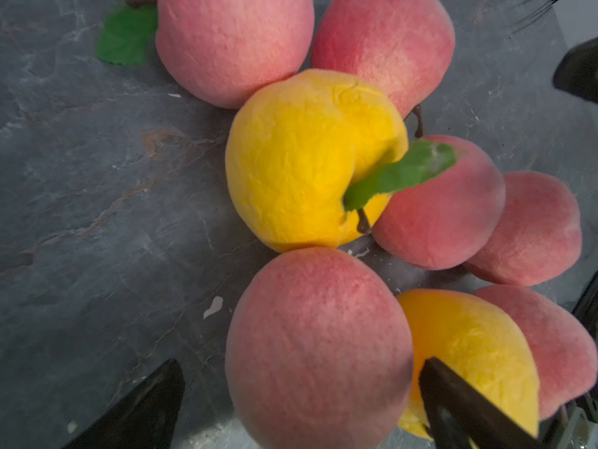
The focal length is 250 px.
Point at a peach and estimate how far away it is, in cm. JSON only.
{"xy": [318, 347], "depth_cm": 7.4}
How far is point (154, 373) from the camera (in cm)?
8.3
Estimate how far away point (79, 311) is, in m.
0.104
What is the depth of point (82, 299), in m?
0.105
